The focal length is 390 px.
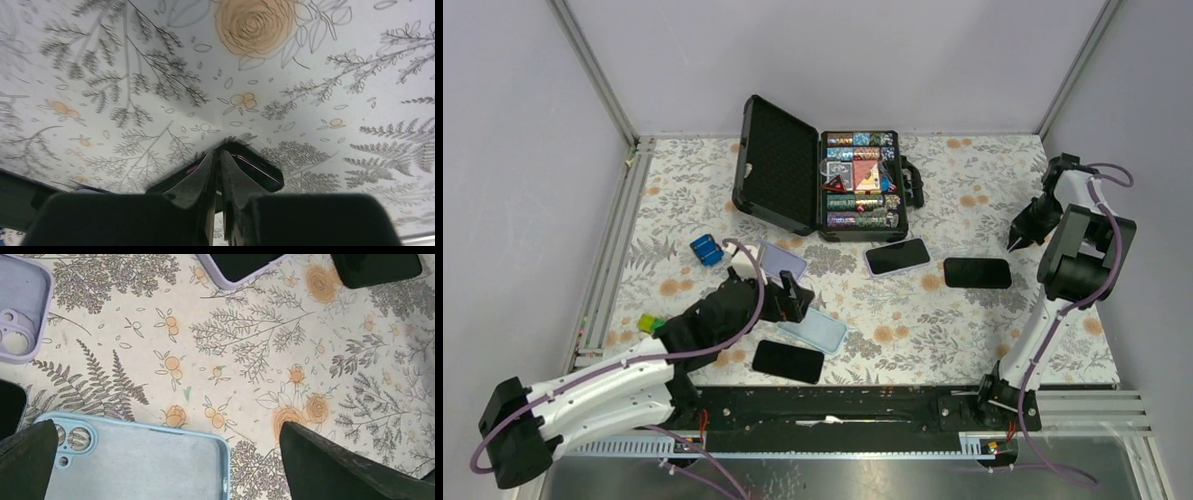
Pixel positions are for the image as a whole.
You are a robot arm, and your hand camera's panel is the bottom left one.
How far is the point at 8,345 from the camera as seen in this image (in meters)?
0.250

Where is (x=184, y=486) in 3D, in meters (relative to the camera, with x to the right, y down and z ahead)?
(-0.025, 0.082, 0.289)

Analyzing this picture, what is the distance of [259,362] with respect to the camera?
14.37 inches

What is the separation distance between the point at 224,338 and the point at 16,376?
0.583ft

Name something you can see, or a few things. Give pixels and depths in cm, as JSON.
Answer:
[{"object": "empty blue case", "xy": [137, 473], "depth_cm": 27.3}]

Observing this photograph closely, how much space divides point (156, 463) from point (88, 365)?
0.088 m

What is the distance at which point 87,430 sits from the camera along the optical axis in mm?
264

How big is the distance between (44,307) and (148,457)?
0.131 m

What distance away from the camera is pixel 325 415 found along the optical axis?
392 millimetres

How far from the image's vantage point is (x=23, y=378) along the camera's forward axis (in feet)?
0.820

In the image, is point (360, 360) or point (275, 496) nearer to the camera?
point (275, 496)

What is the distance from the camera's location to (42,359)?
26.0cm

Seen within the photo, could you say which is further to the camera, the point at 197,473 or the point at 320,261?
the point at 320,261

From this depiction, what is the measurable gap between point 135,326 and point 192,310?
0.057 m

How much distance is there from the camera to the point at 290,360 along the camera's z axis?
0.386 metres

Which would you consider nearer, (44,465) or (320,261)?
(44,465)

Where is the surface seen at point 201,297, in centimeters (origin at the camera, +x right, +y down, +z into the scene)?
(-1.6, -7.1, 34.8)

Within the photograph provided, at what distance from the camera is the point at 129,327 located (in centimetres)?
30.3
